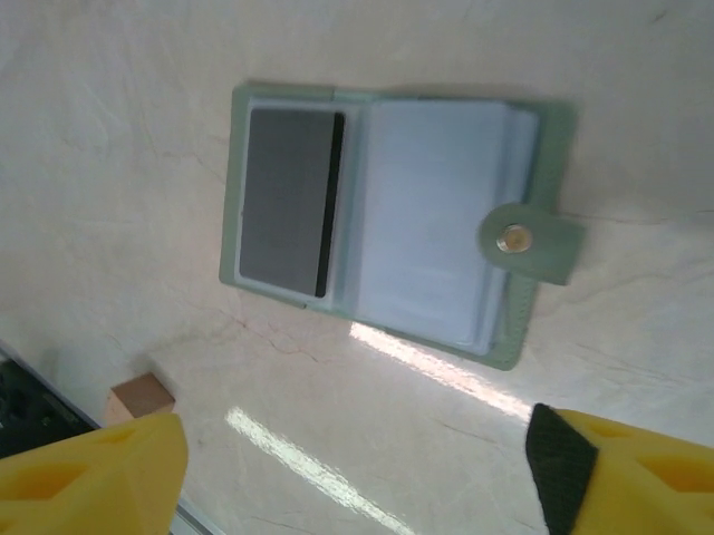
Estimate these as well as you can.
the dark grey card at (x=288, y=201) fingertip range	0.138 m
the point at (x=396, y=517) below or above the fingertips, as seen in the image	below
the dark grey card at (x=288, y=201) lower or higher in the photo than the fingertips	higher
